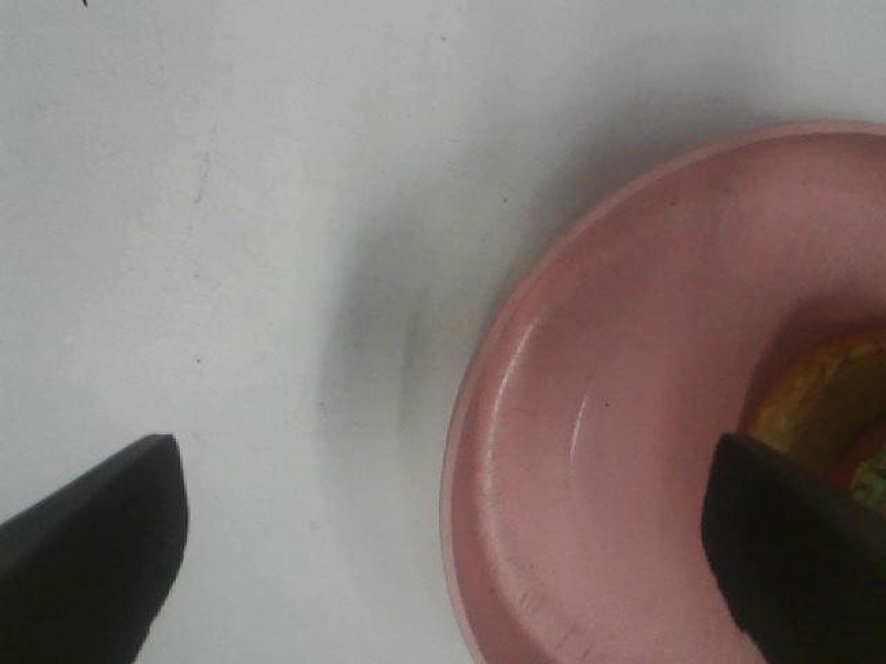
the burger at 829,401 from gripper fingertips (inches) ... 5.6
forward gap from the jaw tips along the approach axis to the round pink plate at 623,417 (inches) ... 3.6
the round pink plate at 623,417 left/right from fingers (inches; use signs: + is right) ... 2.3
